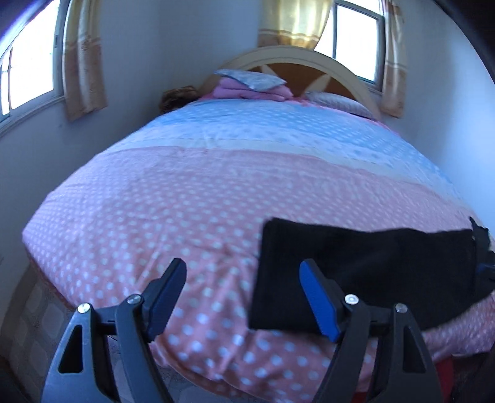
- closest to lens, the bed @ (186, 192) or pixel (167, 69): bed @ (186, 192)
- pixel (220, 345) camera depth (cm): 13.6
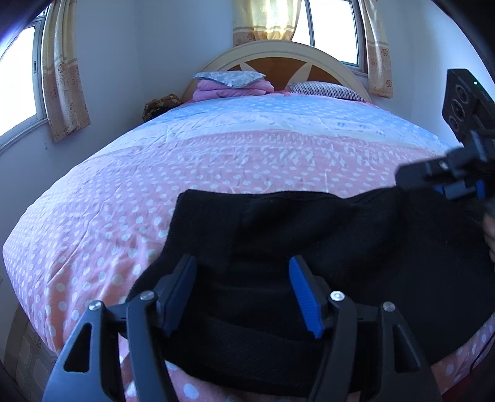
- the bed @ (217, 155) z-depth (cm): 28.7
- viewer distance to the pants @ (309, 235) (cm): 11.7
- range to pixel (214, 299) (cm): 9.2
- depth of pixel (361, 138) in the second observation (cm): 33.4
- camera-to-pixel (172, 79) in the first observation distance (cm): 153.4
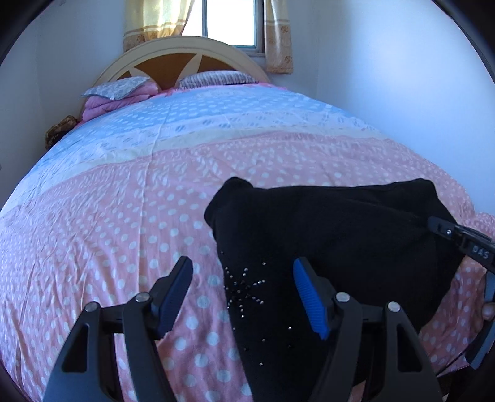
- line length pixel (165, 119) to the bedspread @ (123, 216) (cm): 46.0
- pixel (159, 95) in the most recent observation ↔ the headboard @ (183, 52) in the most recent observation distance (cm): 59.4
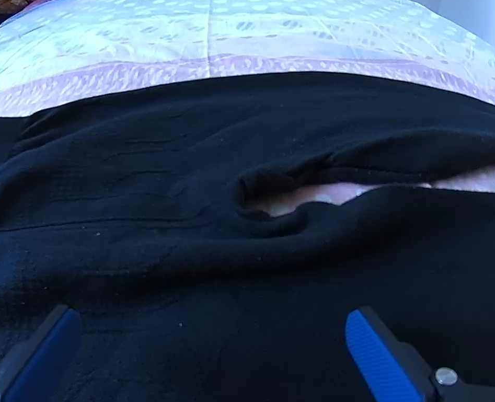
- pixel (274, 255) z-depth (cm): 14.1
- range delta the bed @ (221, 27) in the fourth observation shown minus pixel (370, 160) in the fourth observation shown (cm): 25.0
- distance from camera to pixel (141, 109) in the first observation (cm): 138.3
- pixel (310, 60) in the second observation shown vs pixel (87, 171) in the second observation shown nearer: pixel (87, 171) in the second observation shown
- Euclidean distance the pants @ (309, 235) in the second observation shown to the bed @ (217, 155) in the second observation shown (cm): 21.5
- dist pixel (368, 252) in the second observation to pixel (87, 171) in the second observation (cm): 49.5
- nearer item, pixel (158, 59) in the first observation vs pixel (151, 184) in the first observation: pixel (151, 184) in the first observation
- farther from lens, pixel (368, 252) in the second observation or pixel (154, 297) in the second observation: pixel (368, 252) in the second observation
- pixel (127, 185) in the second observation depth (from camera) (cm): 23.1
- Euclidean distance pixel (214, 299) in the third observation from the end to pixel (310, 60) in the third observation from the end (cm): 193.4
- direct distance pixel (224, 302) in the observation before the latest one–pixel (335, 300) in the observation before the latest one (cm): 8.6
